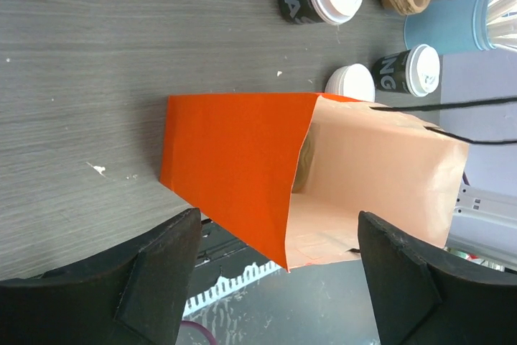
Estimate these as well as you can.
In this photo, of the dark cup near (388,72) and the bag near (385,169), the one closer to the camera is the bag.
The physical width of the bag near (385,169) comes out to 11 centimeters.
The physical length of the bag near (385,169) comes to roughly 34 centimeters.
